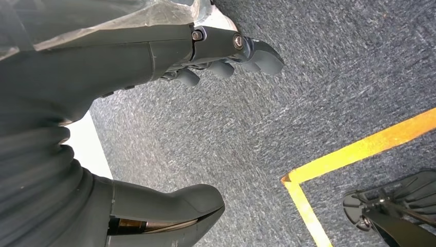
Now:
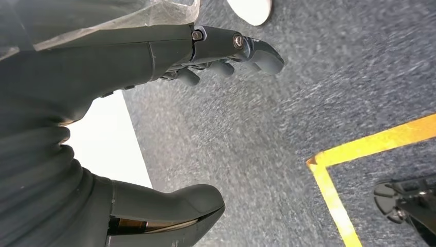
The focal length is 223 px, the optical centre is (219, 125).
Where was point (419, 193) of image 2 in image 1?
[380, 201]
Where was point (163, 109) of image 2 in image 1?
[138, 136]
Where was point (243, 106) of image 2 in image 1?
[218, 130]
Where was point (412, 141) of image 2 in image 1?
[368, 154]
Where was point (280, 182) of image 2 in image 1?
[258, 202]
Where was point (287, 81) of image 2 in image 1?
[257, 105]
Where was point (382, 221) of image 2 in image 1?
[353, 230]
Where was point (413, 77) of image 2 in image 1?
[363, 99]
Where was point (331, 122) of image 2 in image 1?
[300, 141]
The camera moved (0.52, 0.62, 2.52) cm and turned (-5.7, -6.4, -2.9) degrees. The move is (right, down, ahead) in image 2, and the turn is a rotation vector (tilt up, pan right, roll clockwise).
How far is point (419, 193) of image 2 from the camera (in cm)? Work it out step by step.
In image 1: (380, 201)
Lens distortion: small
Corrected for the turn = (380, 201) rotated by (5.7, 6.4, 2.9) degrees = (411, 192)
Disparity in x = 411 - 419 = -8 px, too small to triangulate
Estimated depth ≈ 42.8 cm
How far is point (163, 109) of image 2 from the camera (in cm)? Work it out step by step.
In image 1: (138, 136)
Lens distortion: small
Corrected for the turn = (138, 136) rotated by (5.7, 6.4, 2.9) degrees = (165, 110)
Disparity in x = 165 - 163 = 2 px, too small to triangulate
Estimated depth ≈ 119.2 cm
